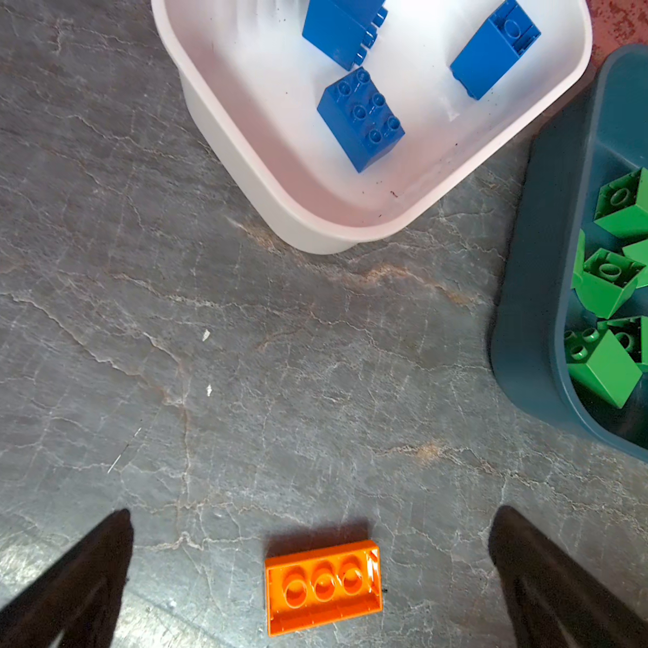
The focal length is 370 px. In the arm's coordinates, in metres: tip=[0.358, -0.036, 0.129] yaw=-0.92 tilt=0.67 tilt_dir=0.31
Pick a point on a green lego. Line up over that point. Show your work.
Green lego: pixel (637, 201)
Where the gripper would land: (253, 450)
Offset right in the picture ~ 0.268 m
Offset up in the picture ~ 0.155 m
Picture right, in the arm's axes = (cos(yaw), sin(yaw)) = (cos(-0.92), sin(-0.92)) = (0.606, -0.796)
Picture up, in the arm's axes = (-sin(yaw), cos(yaw)) = (0.796, 0.606)
Move = offset right * picture right + offset up * picture up = 0.268 * (0.606, -0.796) + 0.155 * (0.796, 0.606) = (0.286, -0.119) m
Goal = tip + move = (0.358, -0.036) + (0.286, -0.119) = (0.644, -0.155) m
Length of the move = sqrt(0.286**2 + (-0.119)**2) = 0.310 m
Lined up before the move (within 0.02 m)? 0.310 >= 0.02, so no
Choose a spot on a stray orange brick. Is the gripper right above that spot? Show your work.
Stray orange brick: pixel (324, 584)
Where the gripper would land: (253, 450)
Offset right in the picture ~ 0.040 m
Offset up in the picture ~ -0.067 m
Picture right, in the arm's axes = (cos(yaw), sin(yaw)) = (cos(-0.92), sin(-0.92)) = (0.606, -0.796)
Picture up, in the arm's axes = (-sin(yaw), cos(yaw)) = (0.796, 0.606)
Move = offset right * picture right + offset up * picture up = 0.040 * (0.606, -0.796) + (-0.067) * (0.796, 0.606) = (-0.029, -0.072) m
Goal = tip + move = (0.358, -0.036) + (-0.029, -0.072) = (0.329, -0.108) m
Length of the move = sqrt((-0.029)**2 + (-0.072)**2) = 0.078 m
Lined up (within 0.02 m)? 0.078 >= 0.02, so no
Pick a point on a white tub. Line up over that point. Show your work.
White tub: pixel (256, 73)
Where the gripper would land: (253, 450)
Offset right in the picture ~ -0.004 m
Offset up in the picture ~ 0.218 m
Picture right, in the arm's axes = (cos(yaw), sin(yaw)) = (cos(-0.92), sin(-0.92)) = (0.606, -0.796)
Picture up, in the arm's axes = (-sin(yaw), cos(yaw)) = (0.796, 0.606)
Move = offset right * picture right + offset up * picture up = -0.004 * (0.606, -0.796) + 0.218 * (0.796, 0.606) = (0.171, 0.135) m
Goal = tip + move = (0.358, -0.036) + (0.171, 0.135) = (0.529, 0.099) m
Length of the move = sqrt(0.171**2 + 0.135**2) = 0.218 m
Lined up before the move (within 0.02 m)? 0.218 >= 0.02, so no
